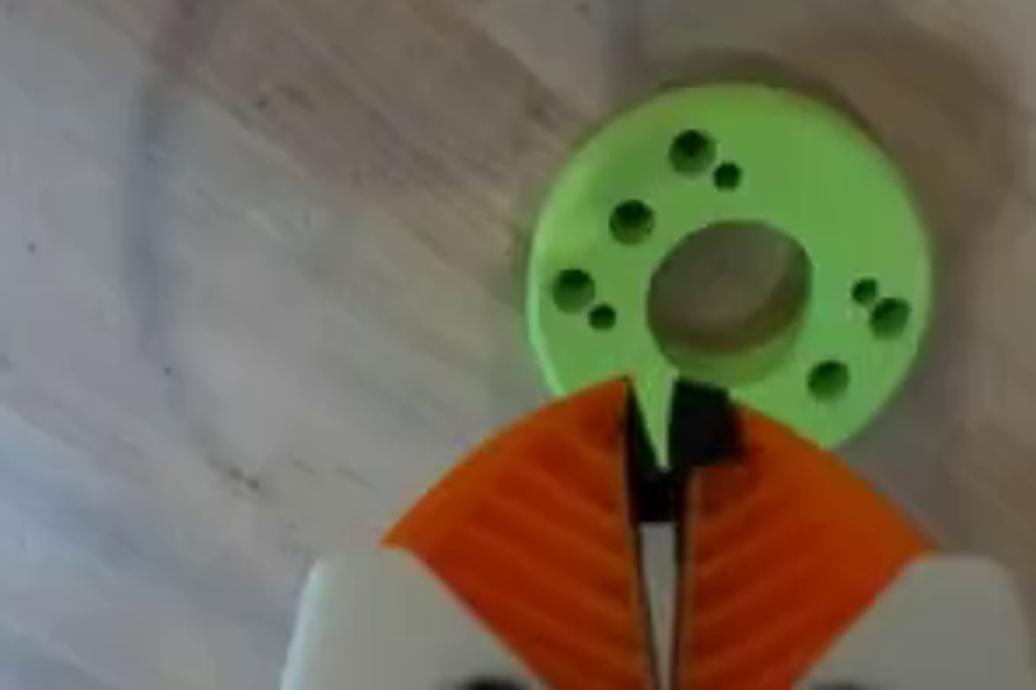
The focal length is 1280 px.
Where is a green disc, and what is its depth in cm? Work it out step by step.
Position in the image: (729, 155)
Endpoints: (530, 264), (929, 264)
Apparent span = 929 - 530 = 399 px
Physical span ≈ 8.6 cm
Depth = focal length × physical span / apparent span = 1280 × 8.6 / 399 = 27.6 cm
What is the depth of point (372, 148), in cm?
28.0
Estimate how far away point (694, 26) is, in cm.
27.6
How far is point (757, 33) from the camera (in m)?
0.277
